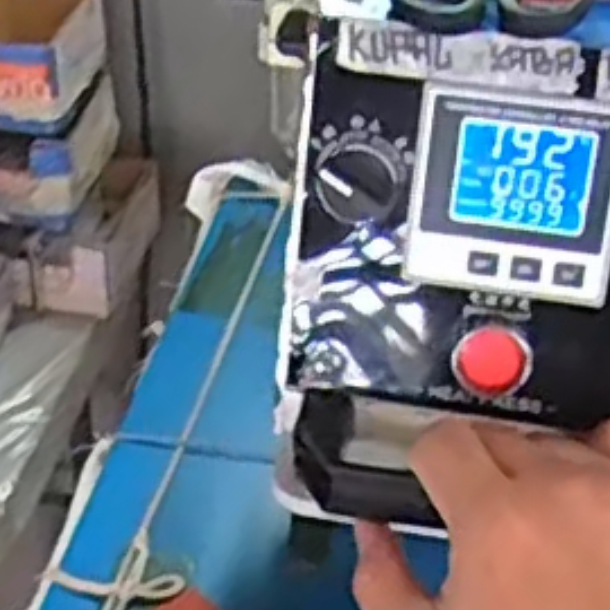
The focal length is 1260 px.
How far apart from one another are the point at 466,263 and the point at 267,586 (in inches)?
10.04

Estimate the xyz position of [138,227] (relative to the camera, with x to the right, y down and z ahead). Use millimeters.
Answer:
(-163, -77, 1237)

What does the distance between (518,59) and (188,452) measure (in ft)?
1.20

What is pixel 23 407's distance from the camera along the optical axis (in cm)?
99.7

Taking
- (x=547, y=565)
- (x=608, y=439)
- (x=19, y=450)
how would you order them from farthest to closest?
(x=19, y=450), (x=608, y=439), (x=547, y=565)

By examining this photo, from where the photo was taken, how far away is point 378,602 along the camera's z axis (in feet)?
1.41

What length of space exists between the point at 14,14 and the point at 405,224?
782 mm

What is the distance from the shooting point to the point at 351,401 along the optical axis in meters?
0.48

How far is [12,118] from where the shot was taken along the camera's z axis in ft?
3.40

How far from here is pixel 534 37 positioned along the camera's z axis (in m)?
0.42

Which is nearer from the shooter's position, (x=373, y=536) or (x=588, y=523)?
(x=588, y=523)

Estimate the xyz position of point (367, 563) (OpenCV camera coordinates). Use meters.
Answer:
(0.022, 0.091, 0.445)

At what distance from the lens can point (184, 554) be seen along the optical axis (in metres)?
0.65

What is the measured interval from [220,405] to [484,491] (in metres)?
0.35

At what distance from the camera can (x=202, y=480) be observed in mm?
695

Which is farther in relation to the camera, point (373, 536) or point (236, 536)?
point (236, 536)

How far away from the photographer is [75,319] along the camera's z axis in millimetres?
1101

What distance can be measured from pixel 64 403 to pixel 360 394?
1.908 ft

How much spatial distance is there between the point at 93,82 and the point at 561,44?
74.3cm

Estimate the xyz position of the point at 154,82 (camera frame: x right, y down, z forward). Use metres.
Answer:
(-0.145, -0.215, 1.218)

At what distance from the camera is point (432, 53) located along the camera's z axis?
427 millimetres

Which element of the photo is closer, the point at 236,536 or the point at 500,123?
the point at 500,123

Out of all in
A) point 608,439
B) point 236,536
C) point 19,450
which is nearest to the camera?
point 608,439
